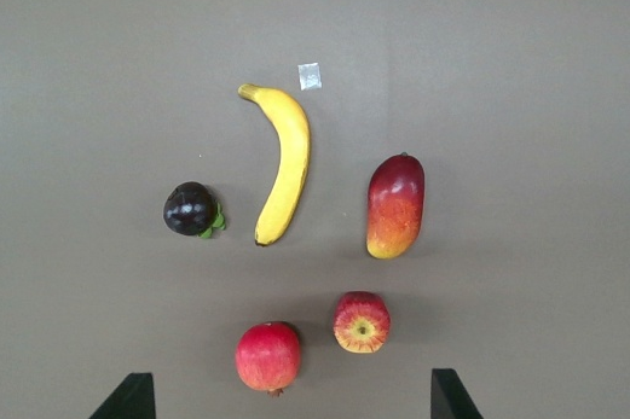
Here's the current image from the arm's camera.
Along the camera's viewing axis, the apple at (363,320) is 52.3 centimetres out.
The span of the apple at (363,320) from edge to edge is 6.2 centimetres.
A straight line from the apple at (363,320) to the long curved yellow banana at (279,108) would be 25.7 centimetres long.
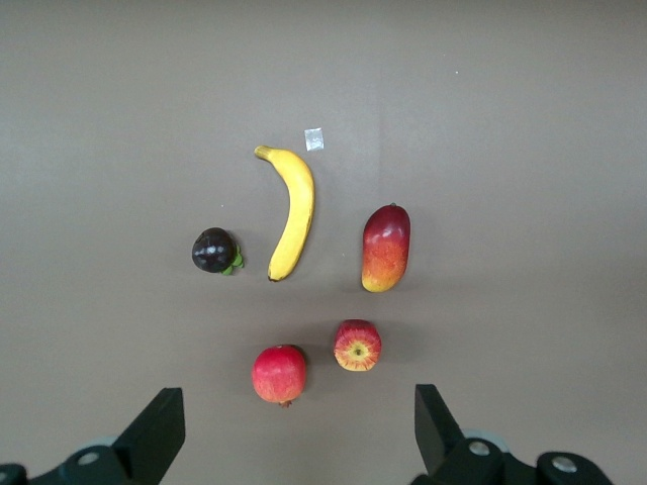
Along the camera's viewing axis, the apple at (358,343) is 52.3 centimetres out.
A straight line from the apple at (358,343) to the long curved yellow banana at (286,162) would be 26.2 centimetres long.
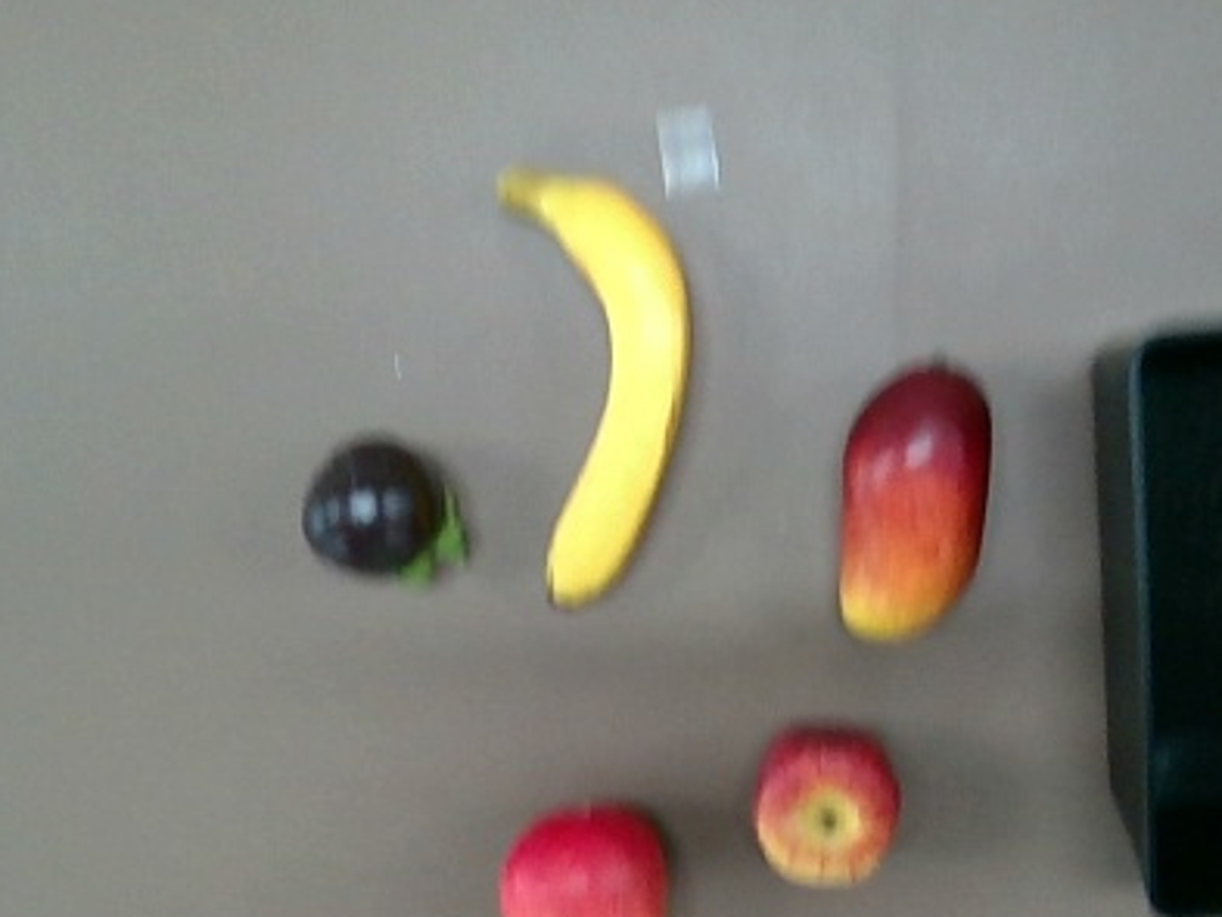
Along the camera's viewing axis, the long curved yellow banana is 50.9 centimetres out.
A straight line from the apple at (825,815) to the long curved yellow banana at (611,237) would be 26.3 centimetres long.
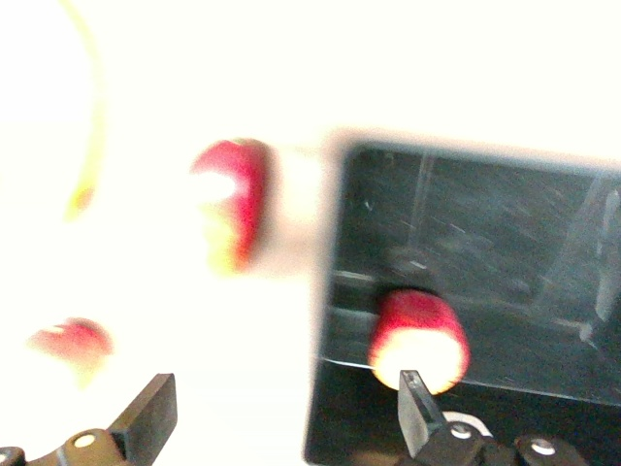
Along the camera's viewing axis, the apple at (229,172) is 23.9 centimetres out.
